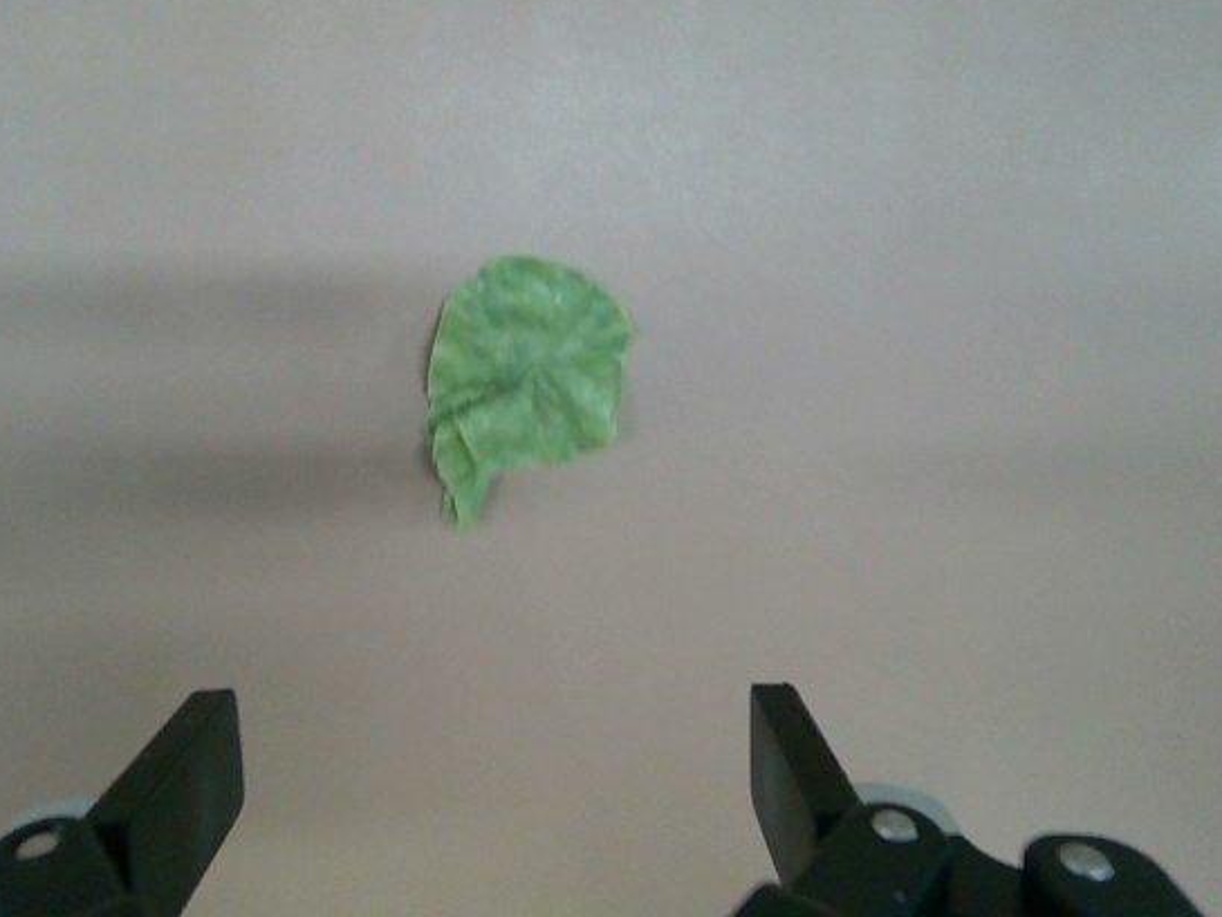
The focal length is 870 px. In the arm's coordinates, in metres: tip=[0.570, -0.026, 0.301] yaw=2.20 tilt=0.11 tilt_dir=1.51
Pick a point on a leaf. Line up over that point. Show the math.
Leaf: pixel (532, 339)
Spot straight below the gripper: (478, 392)
Error right in the image ≈ 0.028 m
Error up in the image ≈ 0.027 m
Image right, in the arm's axes = (cos(yaw), sin(yaw)) = (cos(2.20), sin(2.20)) = (-0.589, 0.808)
Image up, in the arm's axes = (-sin(yaw), cos(yaw)) = (-0.808, -0.589)
Move = error right * image right + error up * image up = 0.028 * (-0.589, 0.808) + 0.027 * (-0.808, -0.589) = (-0.038, 0.007) m
Target = tip + move = (0.570, -0.026) + (-0.038, 0.007) = (0.532, -0.019) m
Length of the move = sqrt((-0.038)^2 + 0.007^2) = 0.039 m
Lined up to begin with (within 0.02 m)? 0.039 >= 0.02, so no
